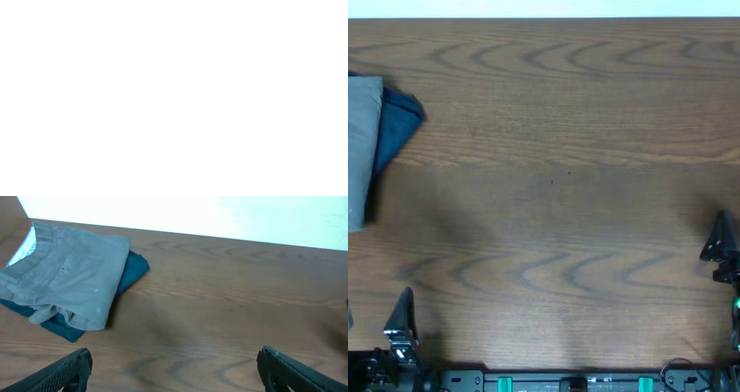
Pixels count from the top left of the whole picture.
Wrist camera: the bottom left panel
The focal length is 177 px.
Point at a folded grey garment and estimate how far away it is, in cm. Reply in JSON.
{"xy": [66, 278], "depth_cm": 41.5}
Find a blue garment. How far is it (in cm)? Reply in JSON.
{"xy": [135, 271], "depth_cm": 52.0}
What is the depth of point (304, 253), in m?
0.77
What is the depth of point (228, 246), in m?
0.73
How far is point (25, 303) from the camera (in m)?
0.39
